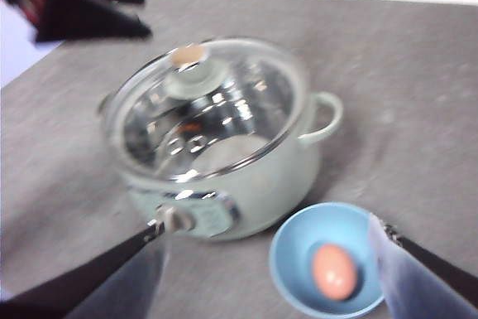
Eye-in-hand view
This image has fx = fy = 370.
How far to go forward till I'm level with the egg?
I'd say 189 mm.
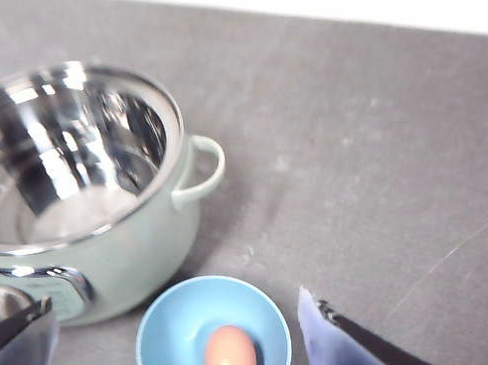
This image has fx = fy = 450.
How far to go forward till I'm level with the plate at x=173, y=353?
I'd say 204 mm.
